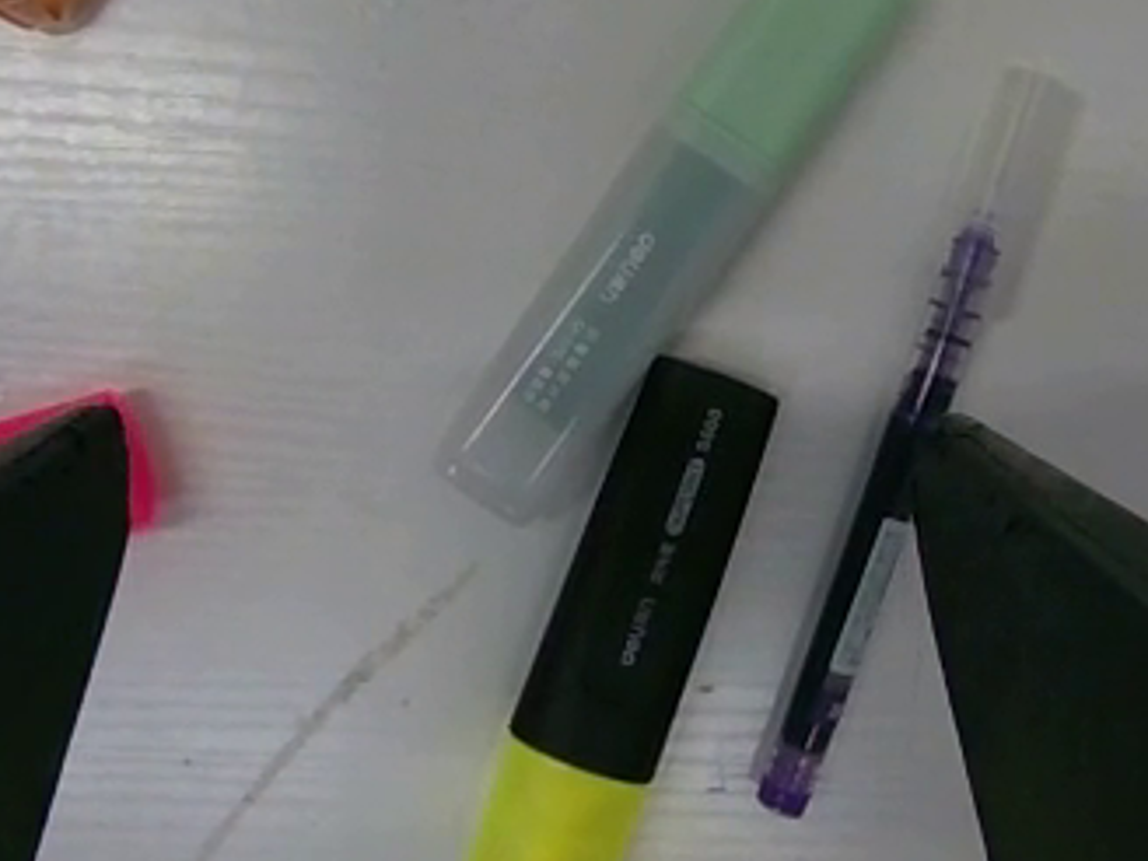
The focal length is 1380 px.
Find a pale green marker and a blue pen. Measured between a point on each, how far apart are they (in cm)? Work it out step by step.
Pale green marker: pixel (824, 12), depth ≈ 23.2 cm
Blue pen: pixel (1034, 117), depth ≈ 25.0 cm
Difference in the image plane ≈ 4.5 cm
Depth difference = 25.0 - 23.2 = 1.8 cm
Distance = √(difference in the image plane² + depth difference²) = √(4.5² + 1.8²) = 4.8 cm
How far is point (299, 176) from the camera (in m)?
0.250
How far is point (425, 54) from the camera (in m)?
0.249
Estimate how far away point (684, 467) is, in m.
0.241
